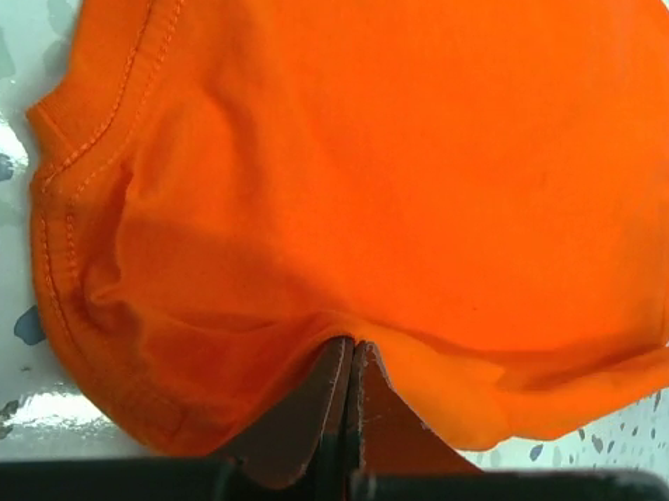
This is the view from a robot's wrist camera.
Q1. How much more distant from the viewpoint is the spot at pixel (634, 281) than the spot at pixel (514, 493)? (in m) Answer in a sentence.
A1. It's 0.440 meters deeper.

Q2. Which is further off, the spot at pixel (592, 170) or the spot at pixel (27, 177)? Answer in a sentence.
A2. It would be the spot at pixel (592, 170).

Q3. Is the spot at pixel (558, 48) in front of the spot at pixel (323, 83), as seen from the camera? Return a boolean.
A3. False

